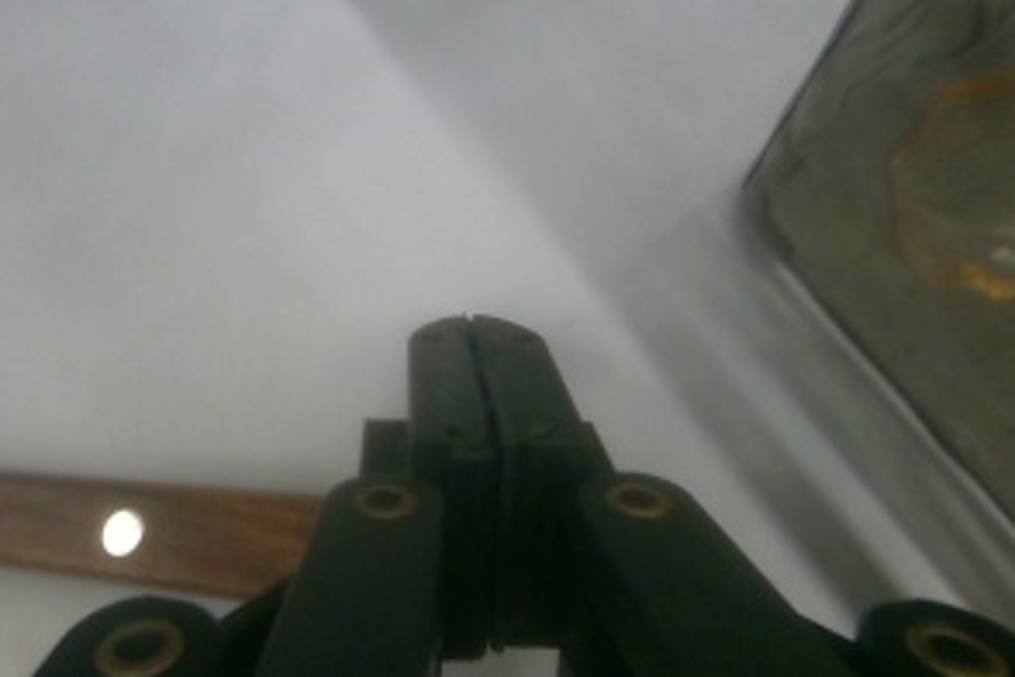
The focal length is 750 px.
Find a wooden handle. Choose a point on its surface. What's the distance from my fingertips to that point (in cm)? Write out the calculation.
Where the fingertips would meet: at (462, 372), depth: about 11.2 cm
Wooden handle: at (222, 537), depth: about 8.7 cm
Ahead = object depth - fingertip depth = 8.7 - 11.2 = -2.5 cm
Right of the fingertips: about -3.0 cm
Down from the fingertips: about 1.8 cm
Straight-line distance = sqrt(ahead^2 + right^2 + down^2) = sqrt((-2.5)^2 + (-3.0)^2 + 1.8^2) = 4.3 cm
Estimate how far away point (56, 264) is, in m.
0.13
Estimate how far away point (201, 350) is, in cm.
12.1
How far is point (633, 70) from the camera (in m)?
0.12
